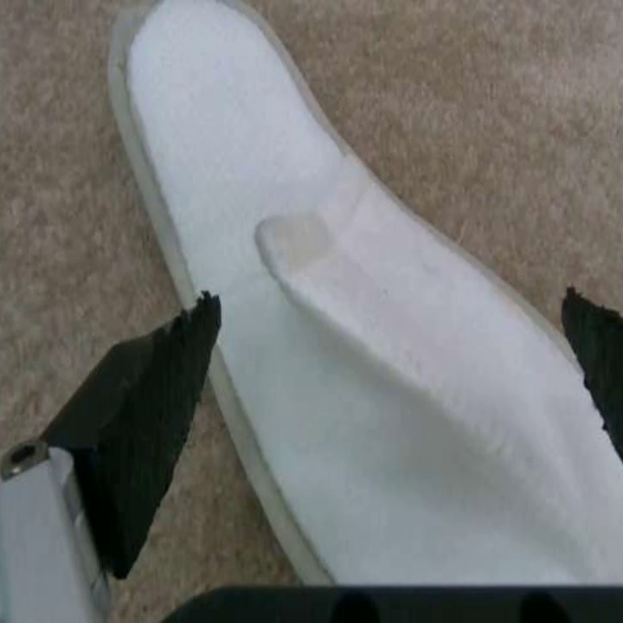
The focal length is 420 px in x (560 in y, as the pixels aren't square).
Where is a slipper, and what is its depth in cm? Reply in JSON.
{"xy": [412, 418], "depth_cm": 13.5}
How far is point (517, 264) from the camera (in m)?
0.19
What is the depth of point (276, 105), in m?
0.19
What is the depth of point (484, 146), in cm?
21.9
